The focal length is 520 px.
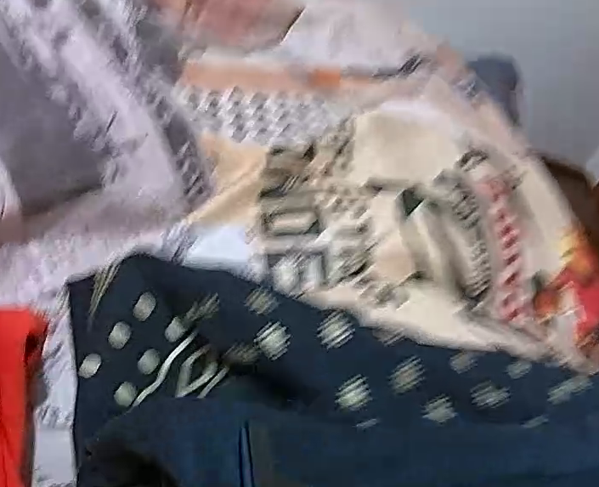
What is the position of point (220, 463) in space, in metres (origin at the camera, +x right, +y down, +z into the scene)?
(-0.015, 0.043, 0.095)

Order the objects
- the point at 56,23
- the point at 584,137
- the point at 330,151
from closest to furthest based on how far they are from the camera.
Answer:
the point at 56,23 < the point at 330,151 < the point at 584,137

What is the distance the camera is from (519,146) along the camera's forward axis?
54.8cm

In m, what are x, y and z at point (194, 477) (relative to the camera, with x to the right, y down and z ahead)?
(-0.019, 0.044, 0.090)

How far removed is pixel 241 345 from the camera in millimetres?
194

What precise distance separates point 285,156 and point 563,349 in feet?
0.965

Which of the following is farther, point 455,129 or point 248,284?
point 455,129

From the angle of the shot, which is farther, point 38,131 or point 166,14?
point 166,14

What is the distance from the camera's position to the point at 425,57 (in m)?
0.515

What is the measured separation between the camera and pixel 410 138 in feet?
1.311

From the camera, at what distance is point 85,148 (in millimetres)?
287

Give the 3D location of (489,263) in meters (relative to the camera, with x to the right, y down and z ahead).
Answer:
(0.145, 0.012, 0.380)

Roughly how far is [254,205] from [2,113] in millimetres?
167

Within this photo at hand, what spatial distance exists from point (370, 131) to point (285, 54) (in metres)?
0.121

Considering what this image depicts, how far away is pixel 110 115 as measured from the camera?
0.305 meters

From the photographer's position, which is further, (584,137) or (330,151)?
(584,137)

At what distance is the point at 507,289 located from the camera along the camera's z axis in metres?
0.395

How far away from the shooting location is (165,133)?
1.100 feet

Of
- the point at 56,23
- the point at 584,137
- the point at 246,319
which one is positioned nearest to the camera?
the point at 246,319

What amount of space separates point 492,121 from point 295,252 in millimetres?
331

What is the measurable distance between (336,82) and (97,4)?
215 mm

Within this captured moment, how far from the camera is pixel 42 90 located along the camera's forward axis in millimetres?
279

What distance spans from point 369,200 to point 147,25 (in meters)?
0.220
